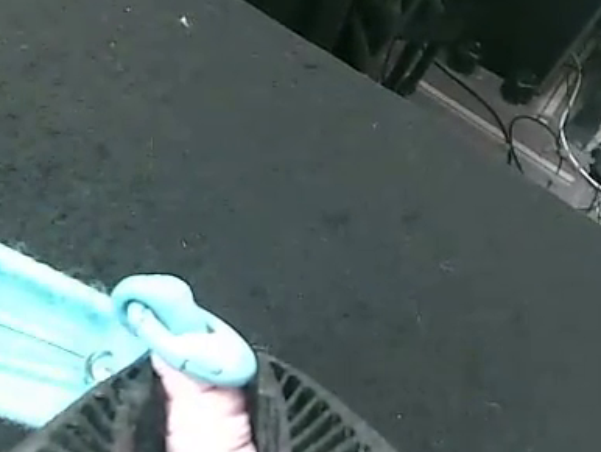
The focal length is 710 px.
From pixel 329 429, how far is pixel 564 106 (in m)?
1.886

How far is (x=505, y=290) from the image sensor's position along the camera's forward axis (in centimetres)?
40.0

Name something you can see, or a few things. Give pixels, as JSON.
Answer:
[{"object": "blue zipper ring", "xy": [168, 320]}]

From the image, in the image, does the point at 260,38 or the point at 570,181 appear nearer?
the point at 260,38

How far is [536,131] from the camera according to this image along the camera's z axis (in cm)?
180.1

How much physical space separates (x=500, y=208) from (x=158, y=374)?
341 millimetres

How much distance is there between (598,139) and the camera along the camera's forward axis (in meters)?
1.795

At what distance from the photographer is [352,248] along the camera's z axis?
1.274 feet

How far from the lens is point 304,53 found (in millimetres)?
461

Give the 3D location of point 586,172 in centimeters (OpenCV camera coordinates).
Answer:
(67.5, -12.6, 174.1)

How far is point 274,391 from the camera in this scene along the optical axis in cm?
11.9

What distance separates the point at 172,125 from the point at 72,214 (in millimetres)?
83

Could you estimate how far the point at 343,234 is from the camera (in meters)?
0.391

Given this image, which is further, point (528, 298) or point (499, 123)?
point (499, 123)

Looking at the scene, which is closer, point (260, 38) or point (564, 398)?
point (564, 398)

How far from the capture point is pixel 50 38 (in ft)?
1.356

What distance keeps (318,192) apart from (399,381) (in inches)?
4.55

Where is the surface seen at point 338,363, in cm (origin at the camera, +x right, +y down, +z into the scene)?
(1.9, 6.8, 34.8)
